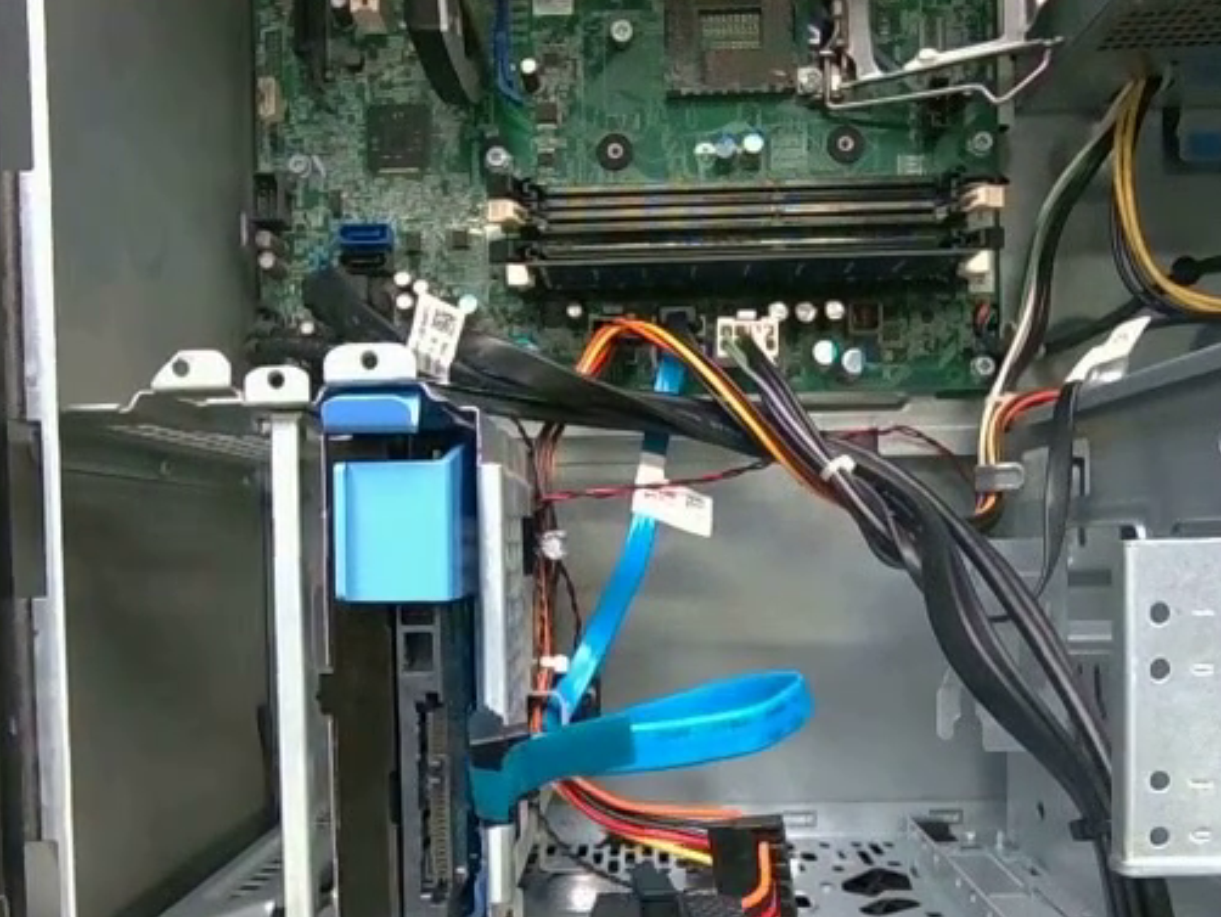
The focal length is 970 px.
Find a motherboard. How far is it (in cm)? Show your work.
Pixel: (645, 161)
Opposite edges: (256, 186), (996, 186)
Apparent size = 996 − 256 = 740 px
True size ≈ 23.4 cm
Depth = focal length × true size ÷ apparent size = 970 × 23.4 ÷ 740 = 30.7 cm
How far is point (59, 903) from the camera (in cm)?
17.4
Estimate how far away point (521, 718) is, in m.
0.223
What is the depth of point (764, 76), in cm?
31.1
